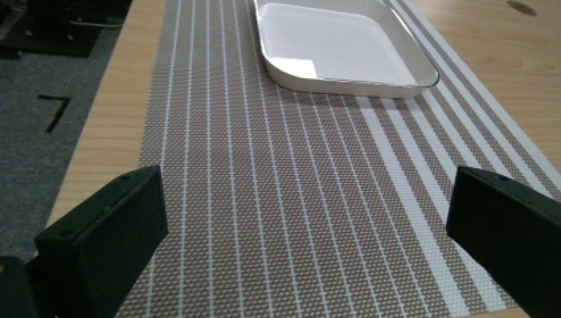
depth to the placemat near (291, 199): 163 millimetres
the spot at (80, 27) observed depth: 1188 millimetres
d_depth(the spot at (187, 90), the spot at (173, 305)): 78 millimetres
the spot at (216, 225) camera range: 146 millimetres
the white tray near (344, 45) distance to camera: 272 millimetres
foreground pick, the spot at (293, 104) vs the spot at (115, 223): The spot at (115, 223)
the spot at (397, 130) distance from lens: 214 millimetres
